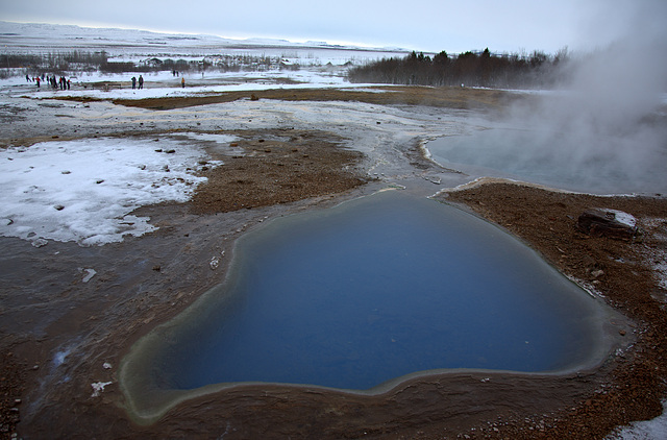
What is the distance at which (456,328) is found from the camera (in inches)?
159

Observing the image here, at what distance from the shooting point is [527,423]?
2.98m

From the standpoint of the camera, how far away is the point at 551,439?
9.30 ft

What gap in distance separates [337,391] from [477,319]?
6.14 feet

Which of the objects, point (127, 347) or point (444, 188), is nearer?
point (127, 347)

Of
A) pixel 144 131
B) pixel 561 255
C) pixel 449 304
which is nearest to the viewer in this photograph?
pixel 449 304

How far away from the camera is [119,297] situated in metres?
4.25

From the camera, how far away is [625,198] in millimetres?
7957

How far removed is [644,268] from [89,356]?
6668 millimetres

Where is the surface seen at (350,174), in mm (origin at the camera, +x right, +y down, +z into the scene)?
(390, -1027, 8742)

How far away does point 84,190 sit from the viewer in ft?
22.6

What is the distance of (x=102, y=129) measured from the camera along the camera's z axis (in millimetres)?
12602

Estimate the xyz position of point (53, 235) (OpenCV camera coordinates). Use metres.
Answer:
(-3.93, 0.21, 5.42)

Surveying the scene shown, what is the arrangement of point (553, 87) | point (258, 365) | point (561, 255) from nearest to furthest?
point (258, 365) → point (561, 255) → point (553, 87)

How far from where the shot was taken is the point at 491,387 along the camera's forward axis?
329 cm

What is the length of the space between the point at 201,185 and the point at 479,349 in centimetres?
591

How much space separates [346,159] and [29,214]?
6650 mm

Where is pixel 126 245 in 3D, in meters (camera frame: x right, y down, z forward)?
(-2.85, 0.35, 5.31)

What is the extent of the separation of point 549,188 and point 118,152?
401 inches

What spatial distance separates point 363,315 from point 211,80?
3604cm

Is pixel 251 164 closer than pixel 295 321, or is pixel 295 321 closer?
pixel 295 321

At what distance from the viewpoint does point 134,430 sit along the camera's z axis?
2805 mm

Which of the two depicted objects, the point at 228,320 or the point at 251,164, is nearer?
the point at 228,320
